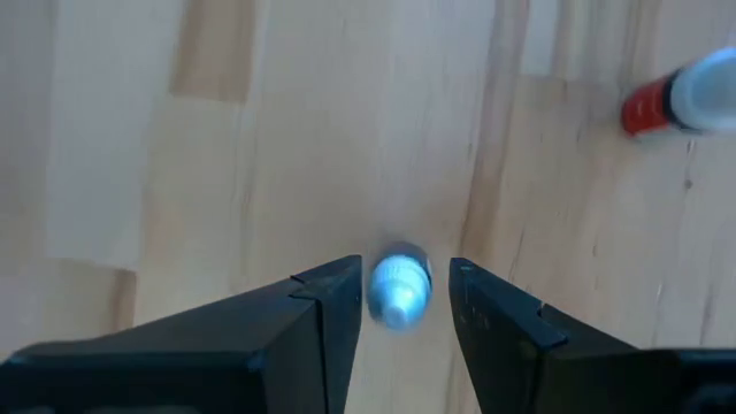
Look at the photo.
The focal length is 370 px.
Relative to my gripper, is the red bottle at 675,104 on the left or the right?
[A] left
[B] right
B
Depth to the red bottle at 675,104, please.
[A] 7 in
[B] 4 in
B
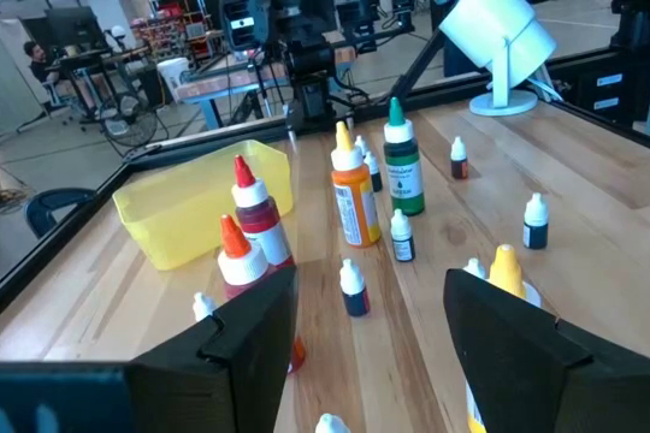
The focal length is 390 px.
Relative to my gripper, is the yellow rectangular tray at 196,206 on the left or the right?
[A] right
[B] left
B
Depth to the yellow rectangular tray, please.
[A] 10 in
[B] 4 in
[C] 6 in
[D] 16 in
D
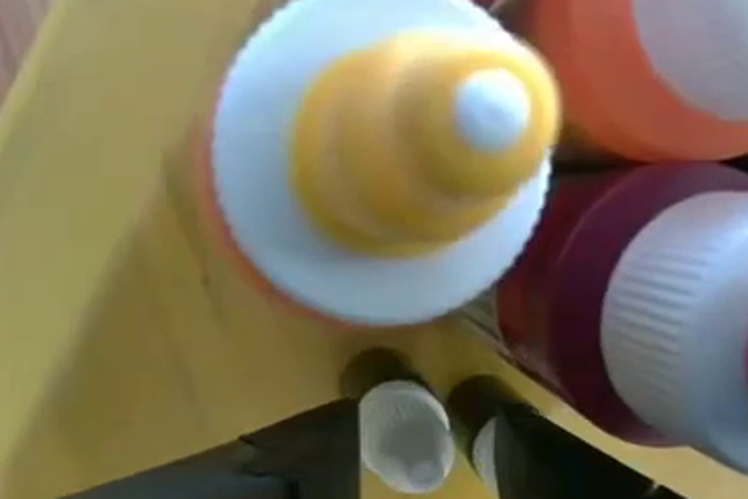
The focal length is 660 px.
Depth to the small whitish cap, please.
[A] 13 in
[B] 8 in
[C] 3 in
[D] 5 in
D
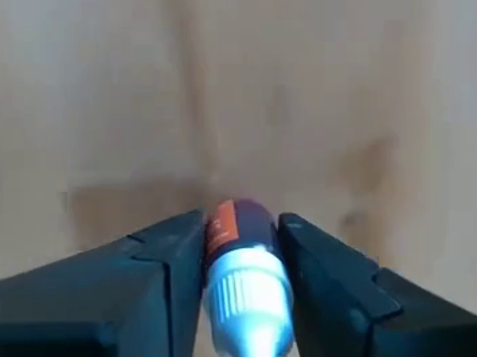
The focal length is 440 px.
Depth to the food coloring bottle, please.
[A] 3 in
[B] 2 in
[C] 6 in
A
